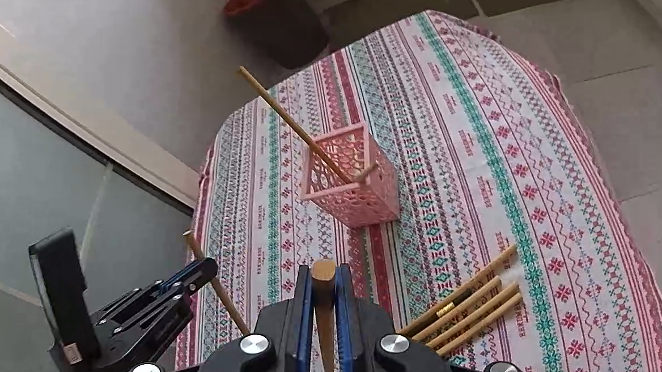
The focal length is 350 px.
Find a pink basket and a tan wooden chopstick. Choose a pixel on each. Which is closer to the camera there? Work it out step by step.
Pink basket: at (373, 201), depth ≈ 35.8 cm
Tan wooden chopstick: at (508, 252), depth ≈ 31.1 cm
Depths: 31.1 < 35.8
Closer to the camera: tan wooden chopstick
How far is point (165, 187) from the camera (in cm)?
58.6
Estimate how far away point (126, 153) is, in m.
0.52
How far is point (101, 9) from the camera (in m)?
0.60
